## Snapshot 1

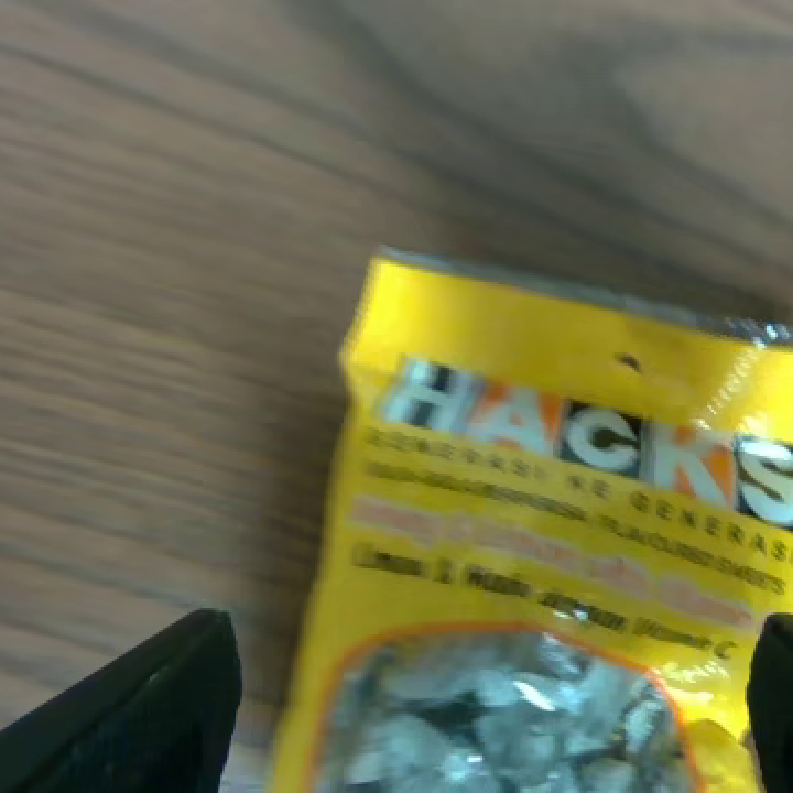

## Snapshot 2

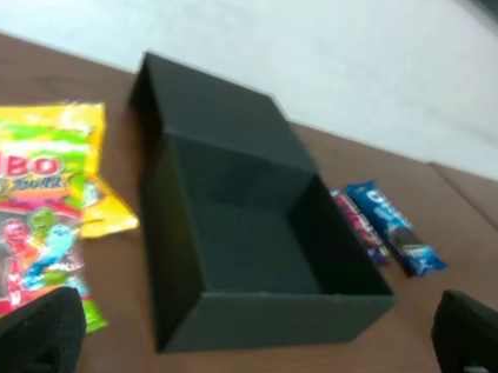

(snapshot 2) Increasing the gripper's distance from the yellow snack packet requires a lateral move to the right.
